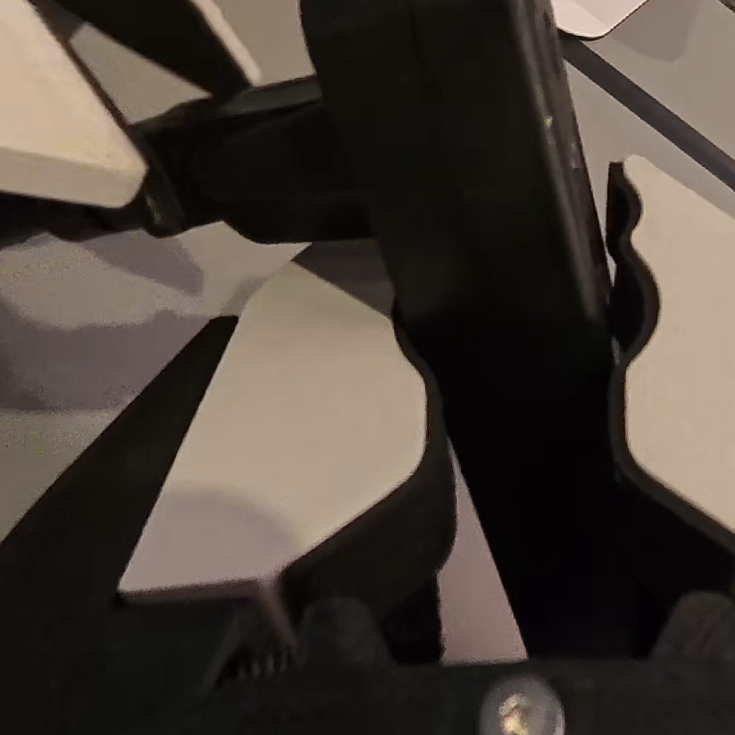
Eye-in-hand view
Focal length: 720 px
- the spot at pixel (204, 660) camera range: 6.8 centimetres.
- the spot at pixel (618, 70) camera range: 32.9 centimetres.
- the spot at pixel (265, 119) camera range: 9.3 centimetres.
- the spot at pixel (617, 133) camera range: 30.2 centimetres.
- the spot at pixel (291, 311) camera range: 10.0 centimetres.
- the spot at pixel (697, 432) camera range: 7.4 centimetres.
